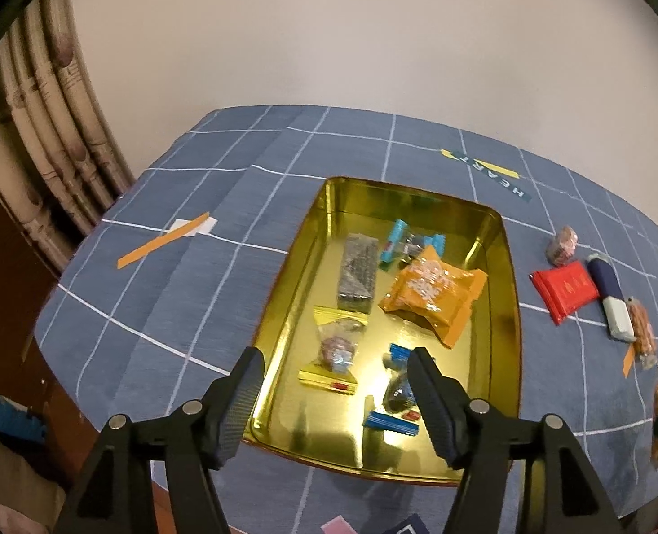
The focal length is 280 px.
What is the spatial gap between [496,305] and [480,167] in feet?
0.838

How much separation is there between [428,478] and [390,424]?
54 millimetres

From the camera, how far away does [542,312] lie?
215 mm

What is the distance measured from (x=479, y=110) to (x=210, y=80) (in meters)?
0.551

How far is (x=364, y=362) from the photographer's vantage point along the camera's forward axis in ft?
0.657

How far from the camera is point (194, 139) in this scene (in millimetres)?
439

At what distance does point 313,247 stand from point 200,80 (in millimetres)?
534

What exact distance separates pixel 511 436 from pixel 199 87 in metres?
0.722

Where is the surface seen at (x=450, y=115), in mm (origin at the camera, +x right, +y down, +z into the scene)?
(221, -282, 420)

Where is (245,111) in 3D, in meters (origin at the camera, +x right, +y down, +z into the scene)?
(-0.175, -0.327, 0.495)

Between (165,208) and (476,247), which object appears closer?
(476,247)

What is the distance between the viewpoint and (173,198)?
13.18 inches

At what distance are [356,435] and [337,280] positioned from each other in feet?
0.431

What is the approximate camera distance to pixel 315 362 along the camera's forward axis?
192 mm

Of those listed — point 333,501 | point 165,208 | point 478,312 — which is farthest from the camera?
point 165,208

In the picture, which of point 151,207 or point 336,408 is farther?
point 151,207

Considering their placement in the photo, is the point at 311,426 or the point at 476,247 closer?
the point at 311,426

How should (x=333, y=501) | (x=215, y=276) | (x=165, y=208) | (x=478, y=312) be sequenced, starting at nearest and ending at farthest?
(x=333, y=501) → (x=478, y=312) → (x=215, y=276) → (x=165, y=208)

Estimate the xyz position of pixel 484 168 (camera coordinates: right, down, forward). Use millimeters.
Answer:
(236, -154, 357)

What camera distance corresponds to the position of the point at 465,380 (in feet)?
0.609

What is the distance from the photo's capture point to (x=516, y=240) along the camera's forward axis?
27.1 centimetres

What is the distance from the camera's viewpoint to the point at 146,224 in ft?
1.010

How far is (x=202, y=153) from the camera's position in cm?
40.2
